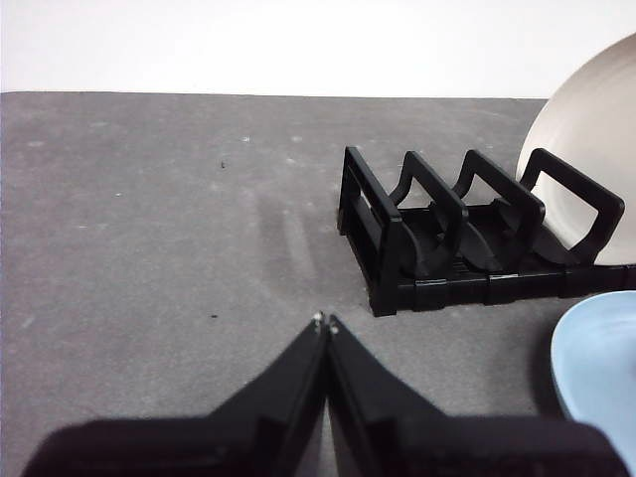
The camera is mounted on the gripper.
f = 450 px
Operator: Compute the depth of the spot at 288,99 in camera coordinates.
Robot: 71.9 centimeters
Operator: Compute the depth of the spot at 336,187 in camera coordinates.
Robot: 47.2 centimeters
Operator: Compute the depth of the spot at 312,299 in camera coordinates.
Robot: 32.1 centimeters
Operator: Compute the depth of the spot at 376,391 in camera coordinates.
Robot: 8.7 centimeters
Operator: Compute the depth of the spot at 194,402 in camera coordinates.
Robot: 24.4 centimeters
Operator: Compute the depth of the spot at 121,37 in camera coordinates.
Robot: 66.2 centimeters
